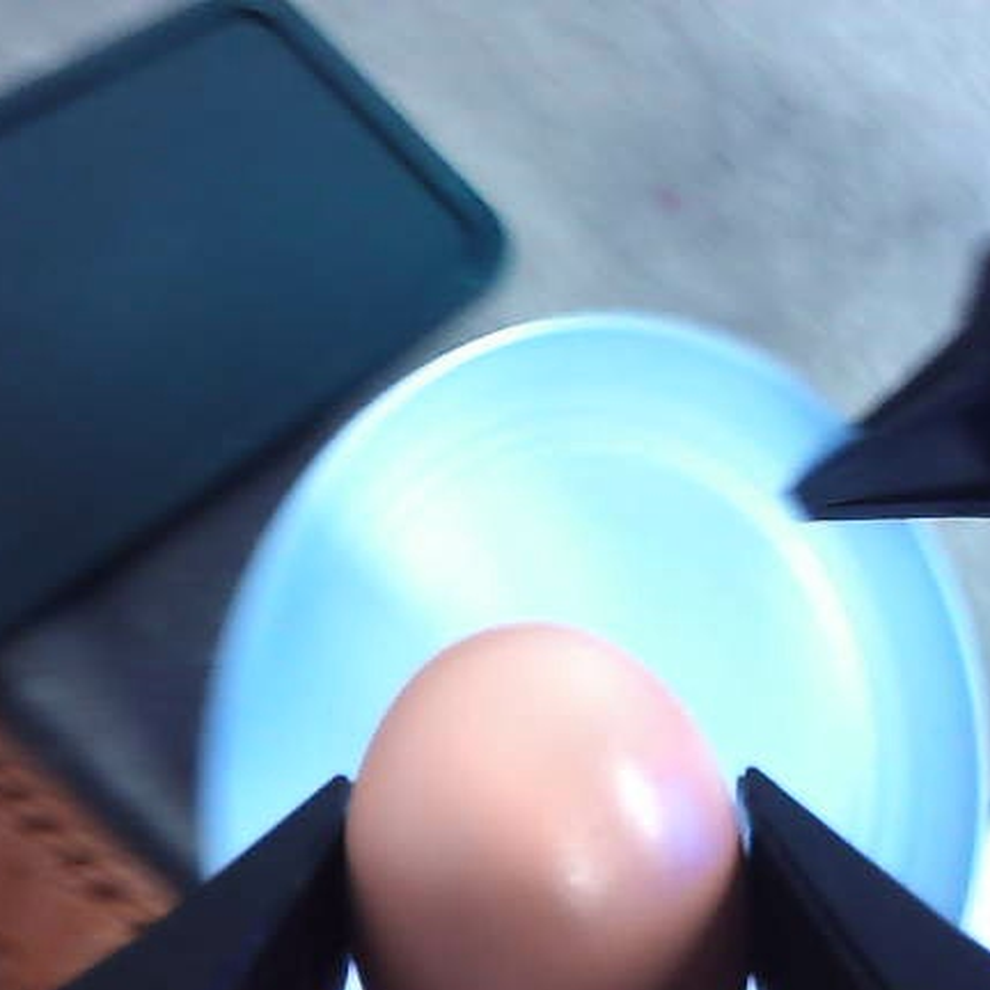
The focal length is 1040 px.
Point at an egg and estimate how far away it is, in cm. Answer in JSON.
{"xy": [546, 846], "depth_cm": 9.4}
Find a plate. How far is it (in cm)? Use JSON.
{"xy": [587, 470], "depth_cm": 27.7}
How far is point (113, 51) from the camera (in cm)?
39.1
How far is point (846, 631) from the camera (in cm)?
29.5
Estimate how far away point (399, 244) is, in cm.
39.6
